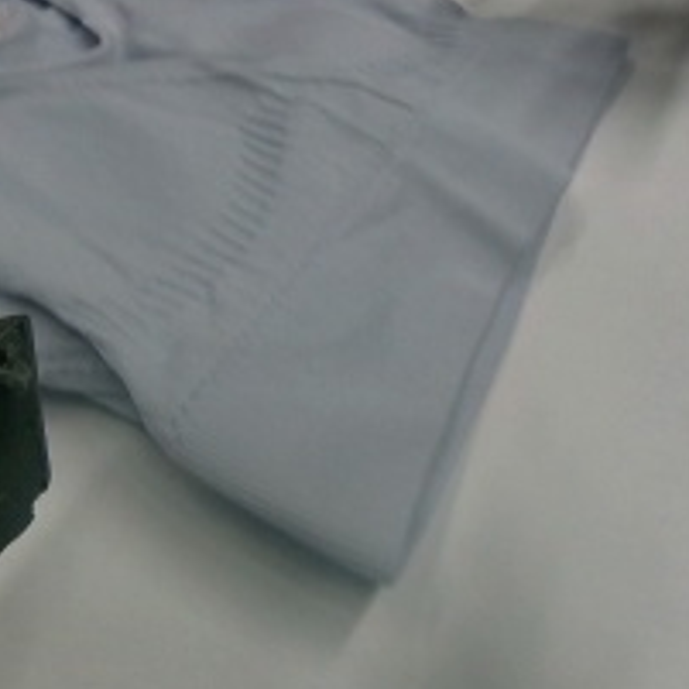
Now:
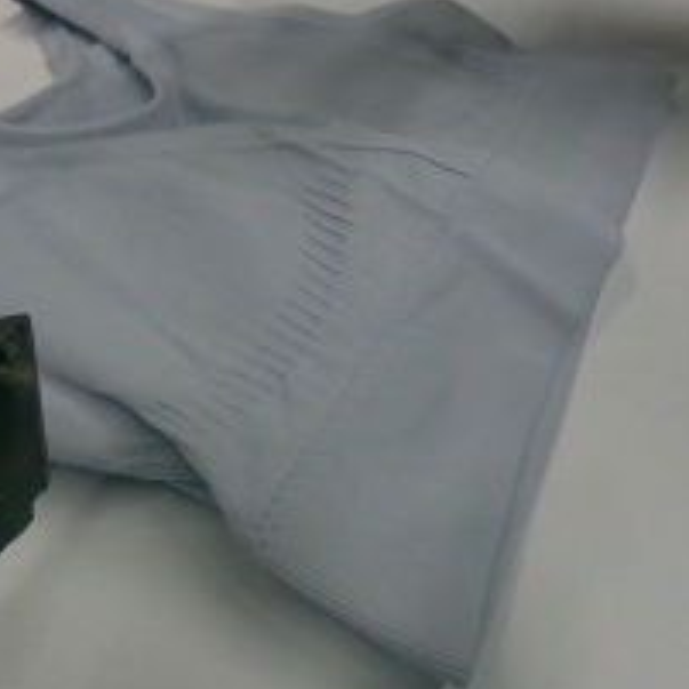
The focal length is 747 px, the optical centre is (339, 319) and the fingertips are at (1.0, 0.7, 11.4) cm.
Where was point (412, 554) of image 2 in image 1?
[339, 453]
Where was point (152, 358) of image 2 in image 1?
[73, 264]
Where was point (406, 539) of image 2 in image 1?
[333, 439]
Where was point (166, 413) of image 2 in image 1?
[81, 310]
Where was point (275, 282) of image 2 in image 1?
[208, 200]
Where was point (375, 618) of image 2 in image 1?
[293, 511]
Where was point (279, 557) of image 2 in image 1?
[193, 451]
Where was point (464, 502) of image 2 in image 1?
[399, 410]
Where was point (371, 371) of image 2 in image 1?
[305, 283]
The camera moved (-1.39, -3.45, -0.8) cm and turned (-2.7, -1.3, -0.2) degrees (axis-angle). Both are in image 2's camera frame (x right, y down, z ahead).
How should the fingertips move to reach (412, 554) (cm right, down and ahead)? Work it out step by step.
Match in image 1: (339, 453)
Lens distortion: small
With the camera's turn undone = (339, 453) rotated by (2.7, 1.3, 0.2) degrees = (355, 417)
Shift in y = 417 - 554 = -137 px
Pixels from centre = 417 - 319 = 98 px
Depth = (focal length * move down - pixels from centre * move ahead) / shift = (747 * (-3.45) - 98 * (-0.8)) / (-137) = (-2577.15 - (-78.4)) / (-137) = -2498.75 / (-137) = 18.2 cm
Right of the camera = (x - centre x) * depth / focal length = (412 - 339) * 18.2 / 747 = 1.8 cm
Down from the camera = (y - centre y) * depth / focal length = (554 - 319) * 18.2 / 747 = 5.7 cm
From the fingertips = (right, down, depth) - fingertips = (1.8, 5.7, 18.2) - (1.0, 0.7, 11.4) = (0.8, 5.0, 6.8) cm
Between the fingers? no
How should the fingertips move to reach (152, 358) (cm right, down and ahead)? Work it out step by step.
Match in image 1: (73, 264)
Lens distortion: small
With the camera's turn undone = (73, 264) rotated by (2.7, 1.3, 0.2) degrees = (91, 228)
Shift in y = 228 - 358 = -130 px
Pixels from centre = 228 - 319 = -91 px
Depth = (focal length * move down - pixels from centre * move ahead) / shift = (747 * (-3.45) - (-91) * (-0.8)) / (-130) = (-2577.15 - 72.8) / (-130) = -2649.95 / (-130) = 20.4 cm
Right of the camera = (x - centre x) * depth / focal length = (152 - 339) * 20.4 / 747 = -5.1 cm
Down from the camera = (y - centre y) * depth / focal length = (358 - 319) * 20.4 / 747 = 1.1 cm
From the fingertips = (right, down, depth) - fingertips = (-5.1, 1.1, 20.4) - (1.0, 0.7, 11.4) = (-6.1, 0.4, 9.0) cm
Between the fingers? no
